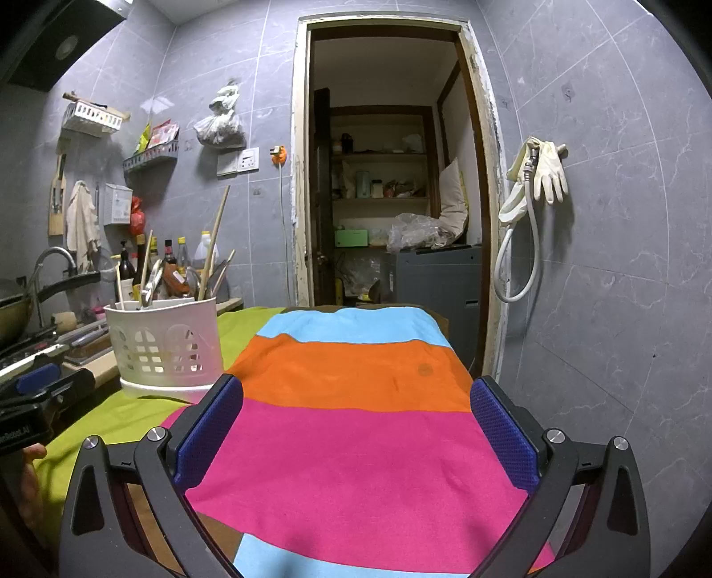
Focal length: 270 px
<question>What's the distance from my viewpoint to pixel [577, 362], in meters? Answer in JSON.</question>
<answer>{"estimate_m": 0.574}</answer>
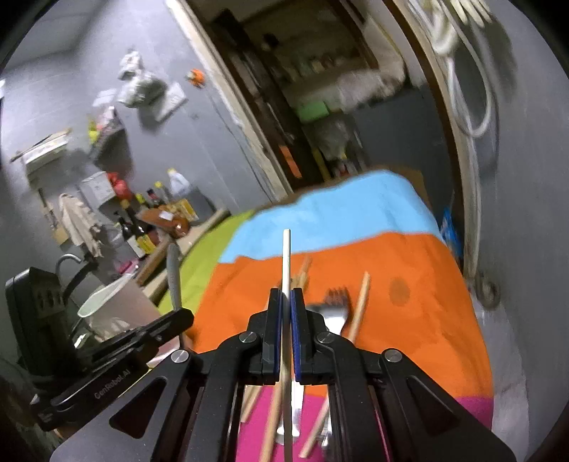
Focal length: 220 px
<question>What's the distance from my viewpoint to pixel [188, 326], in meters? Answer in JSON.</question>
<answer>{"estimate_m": 0.165}</answer>
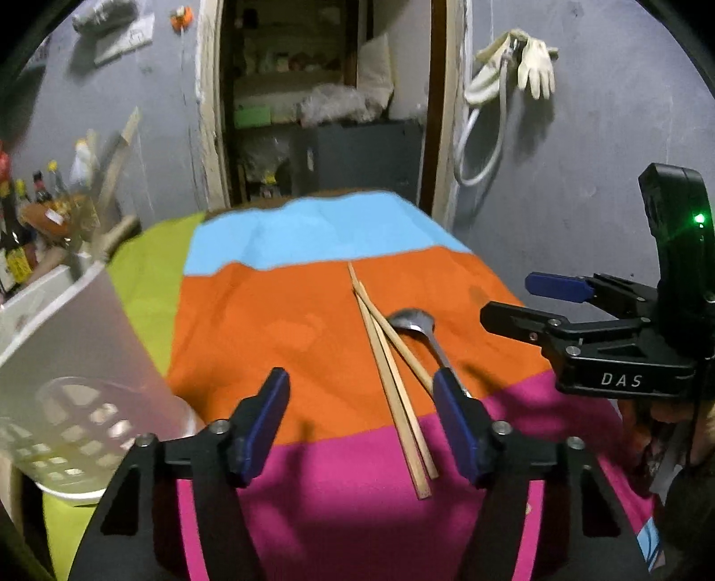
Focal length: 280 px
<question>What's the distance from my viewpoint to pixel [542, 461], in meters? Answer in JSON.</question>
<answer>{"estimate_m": 0.057}</answer>
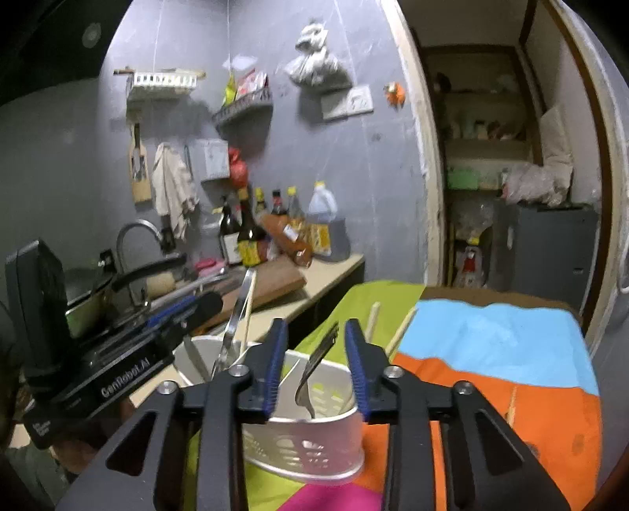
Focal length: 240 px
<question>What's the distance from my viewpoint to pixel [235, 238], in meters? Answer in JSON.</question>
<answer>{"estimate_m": 0.816}</answer>
